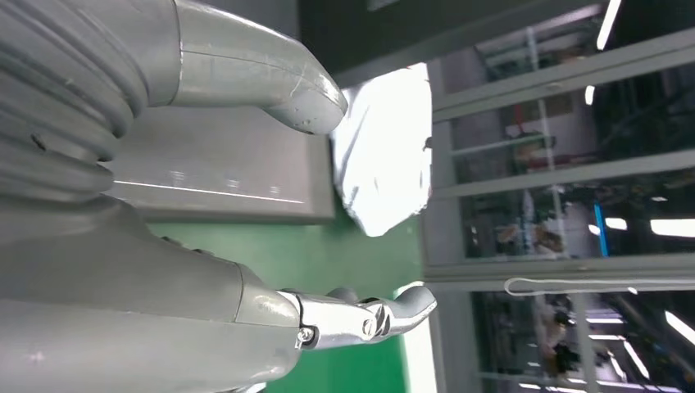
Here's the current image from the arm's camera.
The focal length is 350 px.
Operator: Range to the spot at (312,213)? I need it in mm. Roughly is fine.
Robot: 412 mm
